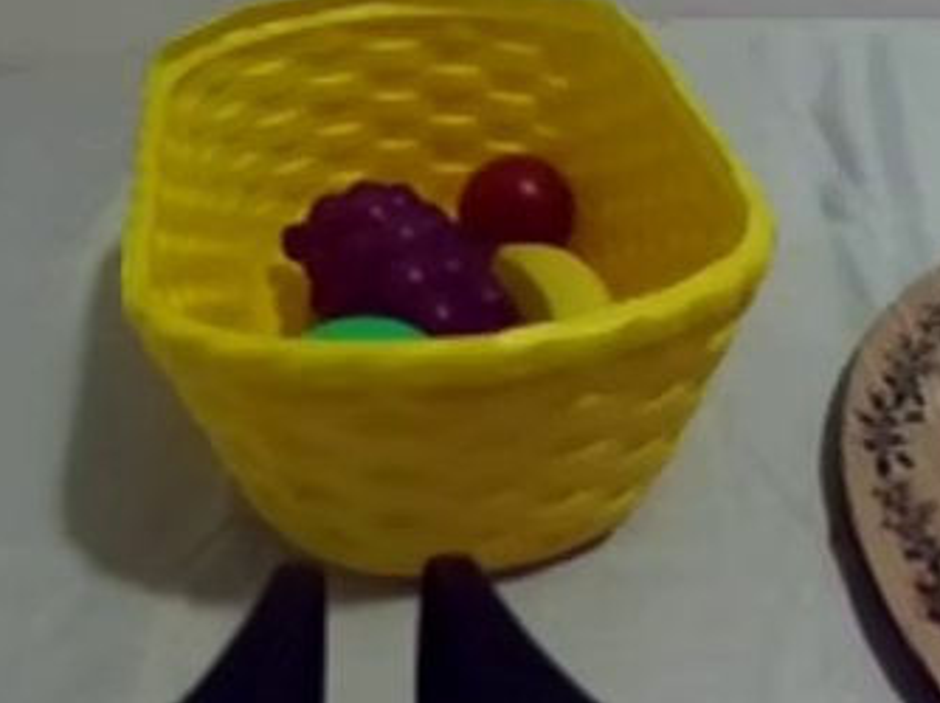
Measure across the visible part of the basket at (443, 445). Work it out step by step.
Physical size: about 18.2 cm
Edge pixels: (122, 279), (761, 279)
Apparent size = 761 - 122 = 639 px
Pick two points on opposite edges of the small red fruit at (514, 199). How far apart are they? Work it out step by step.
Physical size: about 5.0 cm
Edge pixels: (460, 197), (575, 202)
Apparent size = sqrt((575 - 460)^2 + (202 - 197)^2) = 115 px
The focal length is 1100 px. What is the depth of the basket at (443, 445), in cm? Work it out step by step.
Depth = focal length * physical size / apparent size = 1100 * 18.2 / 639 = 31.3 cm
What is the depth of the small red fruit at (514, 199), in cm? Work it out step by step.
Depth = focal length * physical size / apparent size = 1100 * 5.0 / 115 = 47.8 cm
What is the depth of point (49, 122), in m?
0.651
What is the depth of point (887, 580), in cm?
31.5
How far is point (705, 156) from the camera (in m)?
0.339
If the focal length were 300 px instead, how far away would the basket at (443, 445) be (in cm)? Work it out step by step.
Depth = focal length * physical size / apparent size = 300 * 18.2 / 639 = 8.5 cm
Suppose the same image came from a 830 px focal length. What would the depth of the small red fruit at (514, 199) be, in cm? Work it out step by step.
Depth = focal length * physical size / apparent size = 830 * 5.0 / 115 = 36.1 cm
